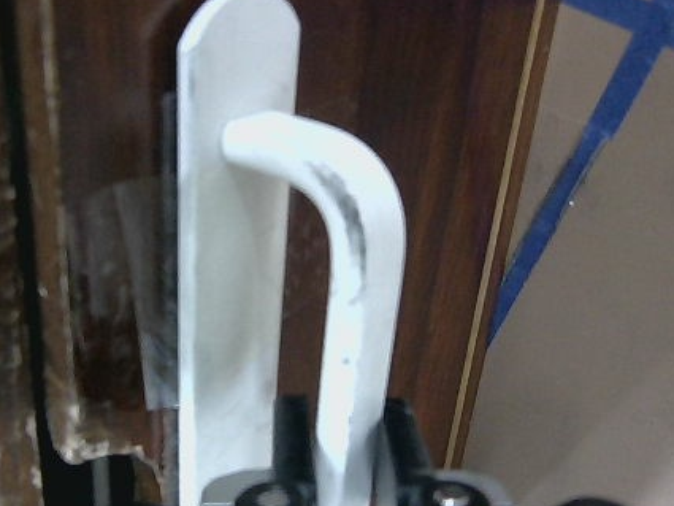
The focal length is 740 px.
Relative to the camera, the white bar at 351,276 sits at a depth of 12 cm.
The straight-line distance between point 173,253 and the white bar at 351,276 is 3 cm.
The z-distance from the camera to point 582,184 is 26 cm.
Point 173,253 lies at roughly 12 cm from the camera.
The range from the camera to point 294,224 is 14 cm.
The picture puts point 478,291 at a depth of 27 cm.
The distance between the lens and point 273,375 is 15 cm.
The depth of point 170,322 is 13 cm.
